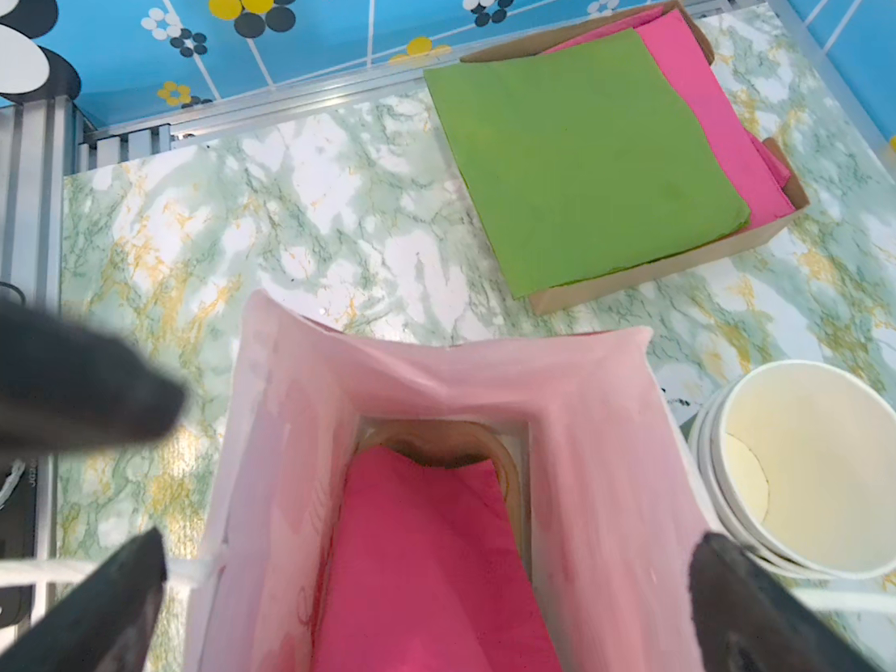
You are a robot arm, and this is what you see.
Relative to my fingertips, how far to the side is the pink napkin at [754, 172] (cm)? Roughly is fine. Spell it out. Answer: right by twenty-six centimetres
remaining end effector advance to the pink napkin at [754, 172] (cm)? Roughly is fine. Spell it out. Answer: thirty-five centimetres
